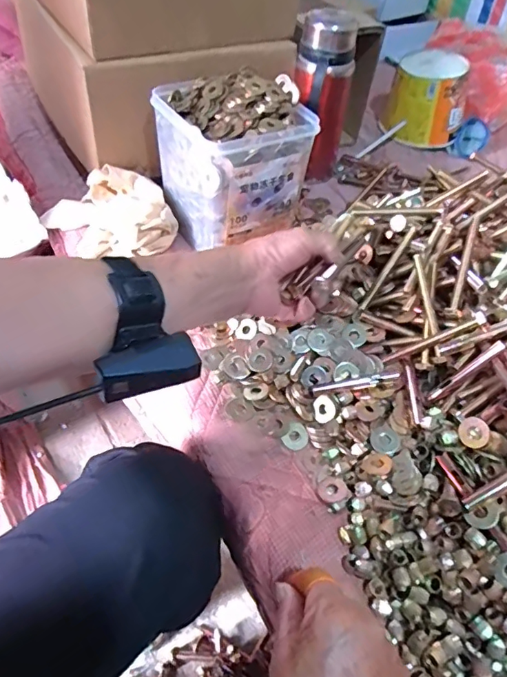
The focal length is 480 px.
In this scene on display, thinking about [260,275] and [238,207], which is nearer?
[260,275]

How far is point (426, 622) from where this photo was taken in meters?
0.345

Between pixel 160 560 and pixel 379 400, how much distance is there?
0.238m

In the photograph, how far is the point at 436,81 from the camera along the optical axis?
0.740 metres

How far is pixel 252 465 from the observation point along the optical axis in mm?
431

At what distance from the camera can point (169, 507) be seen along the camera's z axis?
14.62 inches

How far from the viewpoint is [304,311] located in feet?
1.532

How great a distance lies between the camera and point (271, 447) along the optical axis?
0.441m

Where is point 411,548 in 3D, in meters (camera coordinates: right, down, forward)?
(0.122, 0.162, 0.373)

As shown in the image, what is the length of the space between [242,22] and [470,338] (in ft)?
1.526

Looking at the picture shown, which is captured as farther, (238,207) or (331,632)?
(238,207)

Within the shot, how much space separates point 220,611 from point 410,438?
0.509m

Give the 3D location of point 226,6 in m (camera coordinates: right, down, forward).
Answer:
(-0.032, -0.390, 0.569)

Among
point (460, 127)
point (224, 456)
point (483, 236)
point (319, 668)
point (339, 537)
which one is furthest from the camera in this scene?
point (460, 127)

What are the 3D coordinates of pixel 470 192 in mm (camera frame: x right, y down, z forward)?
(238, -160, 531)

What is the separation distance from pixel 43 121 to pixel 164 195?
0.326m

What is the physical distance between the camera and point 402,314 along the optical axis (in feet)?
1.629

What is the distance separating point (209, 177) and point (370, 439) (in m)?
0.313

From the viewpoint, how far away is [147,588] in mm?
369

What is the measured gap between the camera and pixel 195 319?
0.400 meters

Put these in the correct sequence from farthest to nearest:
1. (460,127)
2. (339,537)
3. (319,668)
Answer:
(460,127)
(339,537)
(319,668)

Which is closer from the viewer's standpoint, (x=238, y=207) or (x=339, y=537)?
(x=339, y=537)

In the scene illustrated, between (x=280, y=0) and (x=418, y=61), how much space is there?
0.970ft
